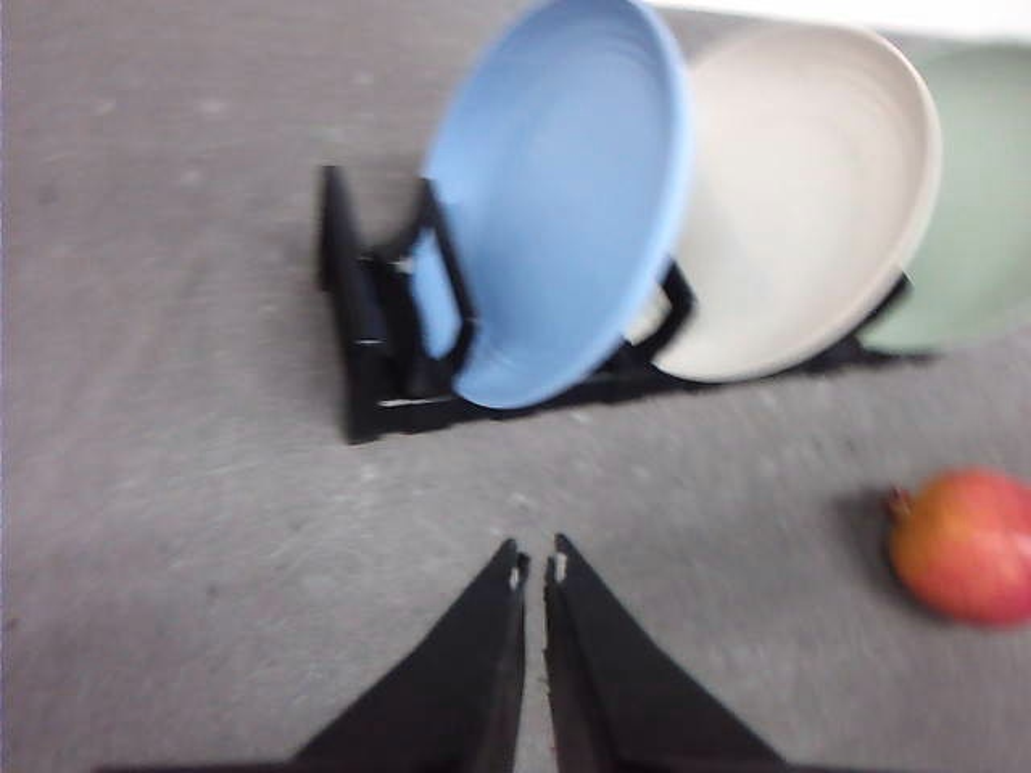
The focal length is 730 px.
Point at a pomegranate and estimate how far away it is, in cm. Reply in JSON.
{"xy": [965, 546], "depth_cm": 35.7}
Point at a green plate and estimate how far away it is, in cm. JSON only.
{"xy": [983, 211], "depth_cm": 46.3}
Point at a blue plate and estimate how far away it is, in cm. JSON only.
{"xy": [564, 194], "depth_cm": 36.9}
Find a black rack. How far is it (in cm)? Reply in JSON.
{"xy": [368, 345], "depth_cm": 31.9}
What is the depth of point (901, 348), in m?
0.458
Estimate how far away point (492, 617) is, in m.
0.097
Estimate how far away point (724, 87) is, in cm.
43.9
